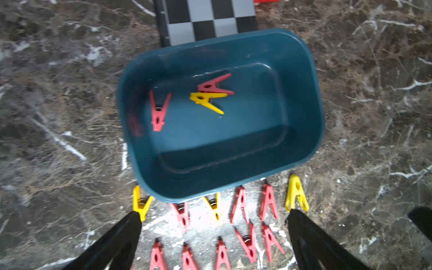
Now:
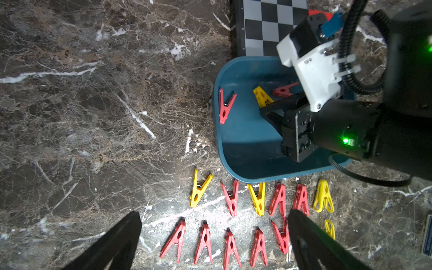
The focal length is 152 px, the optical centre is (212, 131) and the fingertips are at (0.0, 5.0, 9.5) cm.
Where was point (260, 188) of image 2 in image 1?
[216, 196]
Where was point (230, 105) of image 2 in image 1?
[165, 107]
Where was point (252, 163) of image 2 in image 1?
[202, 171]
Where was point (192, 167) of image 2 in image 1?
[133, 184]
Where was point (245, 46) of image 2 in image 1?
[168, 34]
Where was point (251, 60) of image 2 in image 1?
[160, 55]
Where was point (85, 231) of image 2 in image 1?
[26, 266]
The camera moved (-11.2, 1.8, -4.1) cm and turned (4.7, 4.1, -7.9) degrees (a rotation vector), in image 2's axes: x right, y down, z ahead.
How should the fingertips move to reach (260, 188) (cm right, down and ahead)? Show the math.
Match in image 1: (216, 196)
Lens distortion: small
Without the rotation = (216, 196) rotated by (-4.7, -4.1, 7.9) degrees = (195, 211)
Disparity in x = 195 - 260 = -65 px
Pixels from centre = 195 - 212 = -17 px
Depth = (focal length * move right - pixels from centre * move ahead) / disparity = (152 * (-11.2) - (-17) * (-4.1)) / (-65) = (-1702.4 - 69.7) / (-65) = -1772.1 / (-65) = 27.3 cm
Right of the camera ≈ 8.7 cm
Down from the camera ≈ 9.6 cm
Offset = (right, down, depth) - fingertips = (8.7, 9.6, 27.3) - (0.0, 5.0, 9.5) = (8.7, 4.6, 17.8) cm
Would closing now pinch that exact spot? no
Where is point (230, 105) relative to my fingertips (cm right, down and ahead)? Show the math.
Match in image 1: (165, 107)
Lens distortion: small
Without the rotation = (165, 107) rotated by (-4.7, -4.1, 7.9) degrees = (156, 112)
Disparity in x = 156 - 230 = -74 px
Pixels from centre = 156 - 212 = -56 px
Depth = (focal length * move right - pixels from centre * move ahead) / disparity = (152 * (-11.2) - (-56) * (-4.1)) / (-74) = (-1702.4 - 229.6) / (-74) = -1932 / (-74) = 26.1 cm
Right of the camera ≈ 3.2 cm
Down from the camera ≈ -4.2 cm
Offset = (right, down, depth) - fingertips = (3.2, -4.2, 26.1) - (0.0, 5.0, 9.5) = (3.2, -9.2, 16.6) cm
Would closing now pinch that exact spot? no
